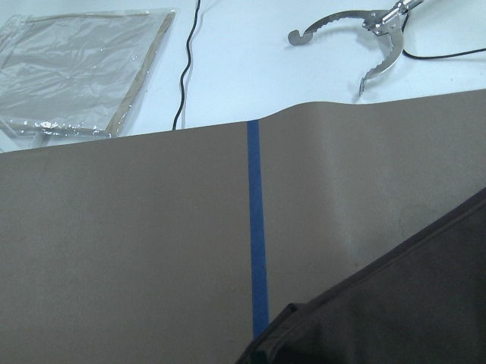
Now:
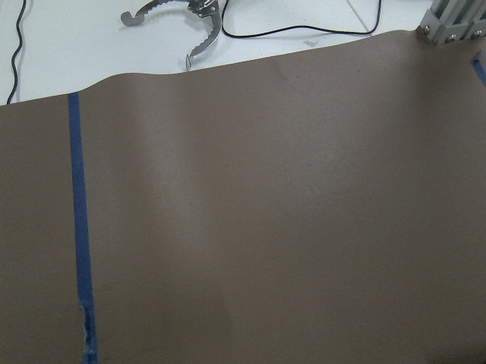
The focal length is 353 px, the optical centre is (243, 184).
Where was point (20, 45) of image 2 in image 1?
[188, 63]
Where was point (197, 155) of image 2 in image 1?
[400, 210]
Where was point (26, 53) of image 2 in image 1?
[193, 71]
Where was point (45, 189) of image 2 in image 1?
[221, 227]
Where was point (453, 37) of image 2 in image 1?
out of view
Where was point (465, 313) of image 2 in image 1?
out of view
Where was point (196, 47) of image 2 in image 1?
[371, 69]
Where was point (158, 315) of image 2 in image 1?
out of view
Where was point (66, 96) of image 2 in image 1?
[245, 124]
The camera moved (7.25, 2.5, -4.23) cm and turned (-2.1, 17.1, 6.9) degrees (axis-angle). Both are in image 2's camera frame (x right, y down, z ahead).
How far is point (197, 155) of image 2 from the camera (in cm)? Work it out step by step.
Same point in image 1: (400, 210)
Lens distortion: small
Without the rotation = (400, 210) rotated by (2.1, -17.1, -6.9) degrees = (287, 184)
Parallax in x = 287 - 197 = 90 px
Pixels from centre = 287 - 243 = 44 px
Depth = (focal length * move right - pixels from centre * move ahead) / parallax = (353 * 7.25 - 44 * (-4.23)) / 90 = (2559.25 - (-186.12)) / 90 = 2745.37 / 90 = 30.5 cm
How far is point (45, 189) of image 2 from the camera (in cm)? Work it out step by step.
Same point in image 1: (221, 227)
Lens distortion: small
Without the rotation = (221, 227) rotated by (2.1, -17.1, -6.9) degrees = (116, 225)
Parallax in x = 116 - 45 = 71 px
Pixels from centre = 116 - 243 = -127 px
Depth = (focal length * move right - pixels from centre * move ahead) / parallax = (353 * 7.25 - (-127) * (-4.23)) / 71 = (2559.25 - 537.21) / 71 = 2022.04 / 71 = 28.5 cm
